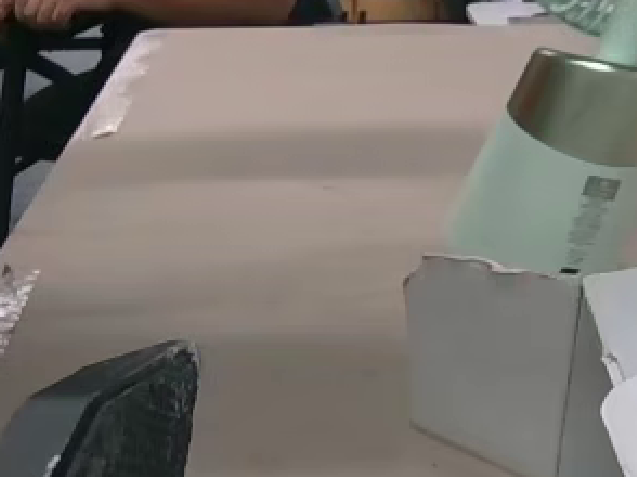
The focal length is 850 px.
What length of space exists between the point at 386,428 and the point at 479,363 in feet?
0.154

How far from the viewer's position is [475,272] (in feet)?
0.798

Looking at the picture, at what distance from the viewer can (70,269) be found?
40.0 centimetres

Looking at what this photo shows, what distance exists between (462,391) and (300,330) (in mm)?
93

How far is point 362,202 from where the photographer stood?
1.463 ft

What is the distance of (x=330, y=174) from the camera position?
18.85 inches

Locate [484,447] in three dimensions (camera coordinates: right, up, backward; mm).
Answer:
(54, -69, -273)

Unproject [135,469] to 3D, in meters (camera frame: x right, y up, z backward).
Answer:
(-0.017, -0.022, -0.082)

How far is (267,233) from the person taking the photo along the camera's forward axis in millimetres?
421

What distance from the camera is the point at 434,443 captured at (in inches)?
11.00

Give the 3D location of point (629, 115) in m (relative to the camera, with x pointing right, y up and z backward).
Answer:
(0.108, 0.042, -0.287)

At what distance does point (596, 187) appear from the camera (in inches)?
11.56

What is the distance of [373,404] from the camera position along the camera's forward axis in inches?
11.78

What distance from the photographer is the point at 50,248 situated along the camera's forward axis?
421 millimetres

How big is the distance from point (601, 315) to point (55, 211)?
12.80 inches
